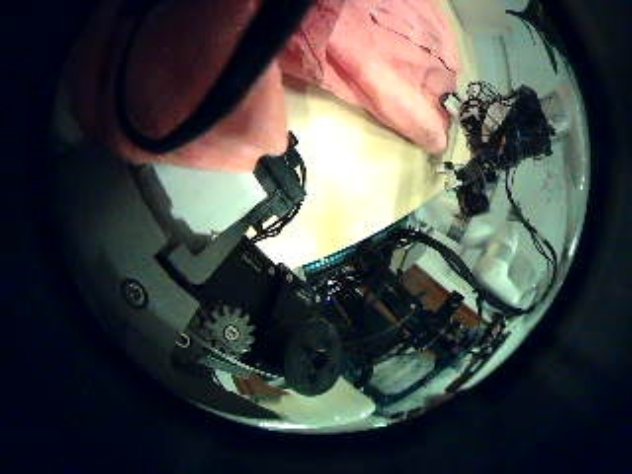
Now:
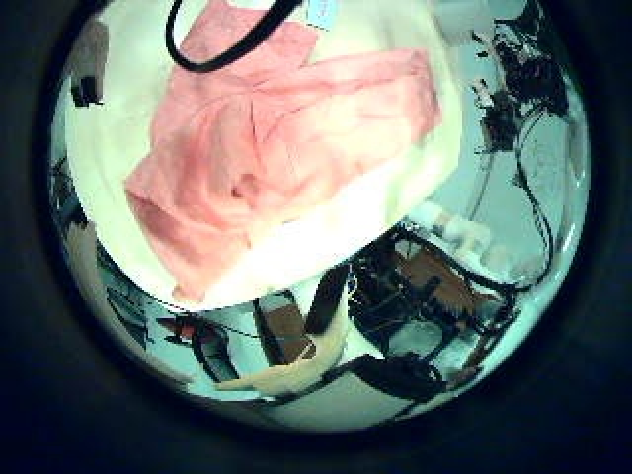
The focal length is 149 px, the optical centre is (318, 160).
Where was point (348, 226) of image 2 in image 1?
[340, 194]
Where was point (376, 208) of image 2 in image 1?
[386, 176]
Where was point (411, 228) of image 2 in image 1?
[420, 229]
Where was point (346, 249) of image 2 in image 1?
[332, 241]
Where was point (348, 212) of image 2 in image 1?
[343, 164]
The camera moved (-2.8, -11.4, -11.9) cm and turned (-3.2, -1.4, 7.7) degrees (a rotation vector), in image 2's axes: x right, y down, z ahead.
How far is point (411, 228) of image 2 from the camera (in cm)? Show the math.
In image 1: (420, 229)
Lens distortion: too large to triangulate
Depth by eye ≈ 50.3 cm
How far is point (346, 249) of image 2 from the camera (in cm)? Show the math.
In image 1: (332, 241)
Lens distortion: too large to triangulate
Depth by eye ≈ 32.6 cm
